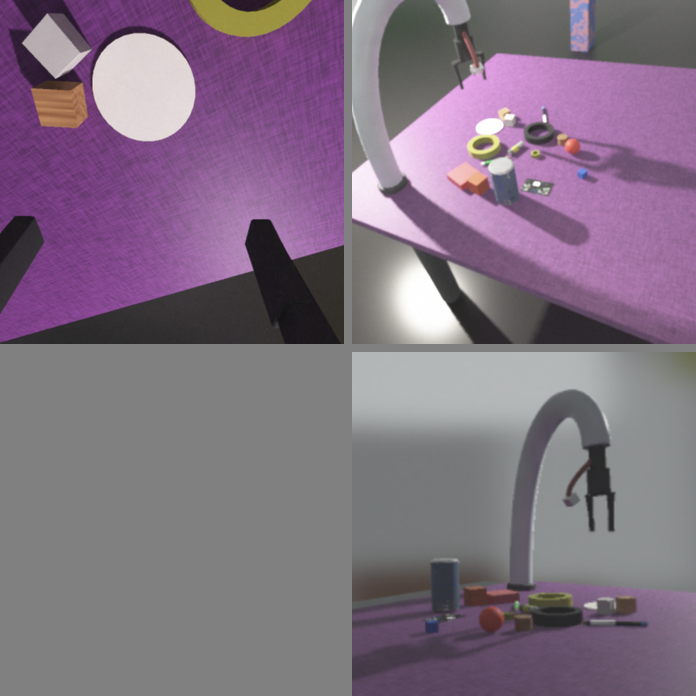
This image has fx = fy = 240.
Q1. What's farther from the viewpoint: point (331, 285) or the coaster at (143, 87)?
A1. Point (331, 285).

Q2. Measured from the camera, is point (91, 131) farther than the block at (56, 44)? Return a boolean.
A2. True

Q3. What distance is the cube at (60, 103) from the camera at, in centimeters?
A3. 21.3 cm.

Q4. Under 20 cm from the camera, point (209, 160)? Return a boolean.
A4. False

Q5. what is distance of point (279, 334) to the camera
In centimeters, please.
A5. 187.1 cm.

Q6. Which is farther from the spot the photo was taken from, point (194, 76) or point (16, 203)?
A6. Point (16, 203).

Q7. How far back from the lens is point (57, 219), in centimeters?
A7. 32.8 cm.

